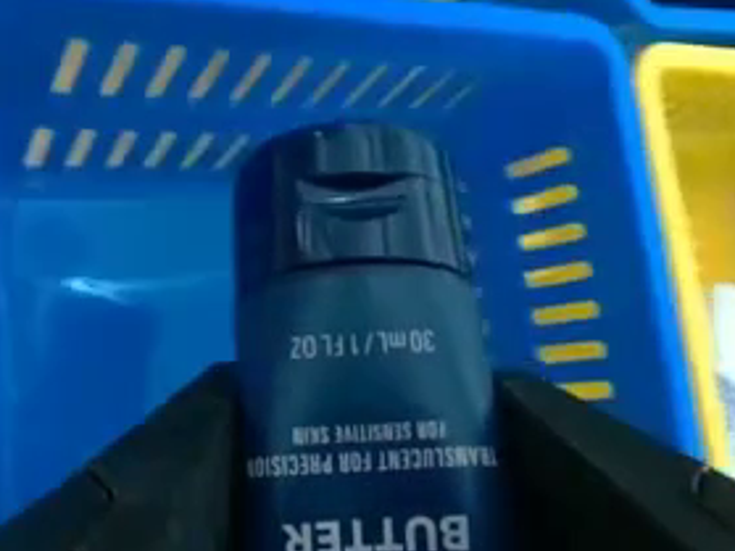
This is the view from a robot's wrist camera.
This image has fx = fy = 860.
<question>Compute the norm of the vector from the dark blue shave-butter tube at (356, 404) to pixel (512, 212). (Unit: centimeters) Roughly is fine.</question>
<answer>9 cm.</answer>
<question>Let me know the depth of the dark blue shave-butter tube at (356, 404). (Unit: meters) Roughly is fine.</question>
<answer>0.09 m.</answer>
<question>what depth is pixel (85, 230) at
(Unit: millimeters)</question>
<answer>151 mm.</answer>
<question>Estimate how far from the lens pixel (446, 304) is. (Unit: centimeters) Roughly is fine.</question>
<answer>9 cm.</answer>
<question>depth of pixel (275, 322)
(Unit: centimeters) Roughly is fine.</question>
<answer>9 cm.</answer>
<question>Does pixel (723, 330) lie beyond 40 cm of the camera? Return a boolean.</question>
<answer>False</answer>
